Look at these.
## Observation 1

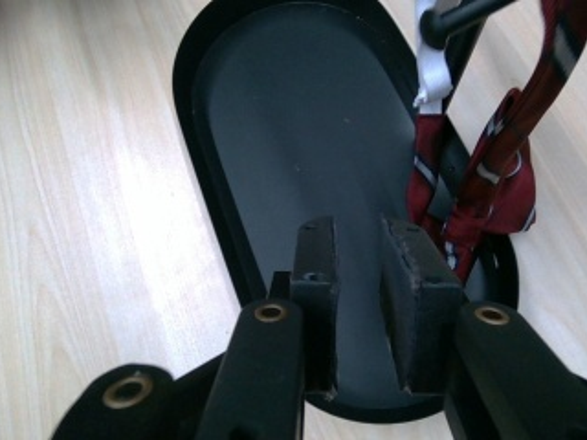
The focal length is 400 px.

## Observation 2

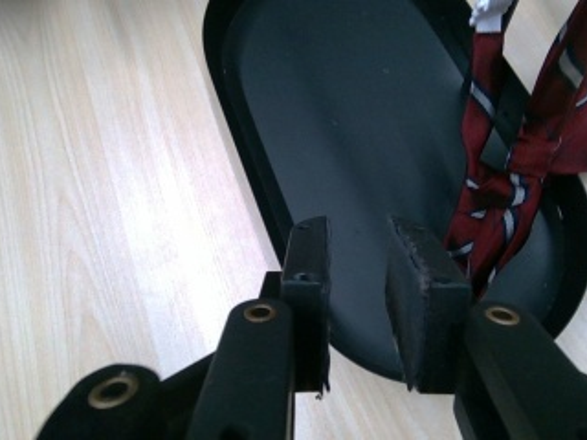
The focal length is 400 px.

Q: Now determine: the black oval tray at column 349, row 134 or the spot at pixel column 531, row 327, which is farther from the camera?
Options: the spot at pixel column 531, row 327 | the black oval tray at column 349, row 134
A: the black oval tray at column 349, row 134
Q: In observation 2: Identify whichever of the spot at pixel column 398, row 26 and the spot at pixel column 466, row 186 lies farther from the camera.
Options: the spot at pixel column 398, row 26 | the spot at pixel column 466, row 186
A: the spot at pixel column 398, row 26
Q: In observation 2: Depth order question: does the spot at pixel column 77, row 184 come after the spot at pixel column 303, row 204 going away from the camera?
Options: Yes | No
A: Yes
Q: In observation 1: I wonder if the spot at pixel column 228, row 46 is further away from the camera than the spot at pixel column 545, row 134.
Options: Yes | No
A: Yes
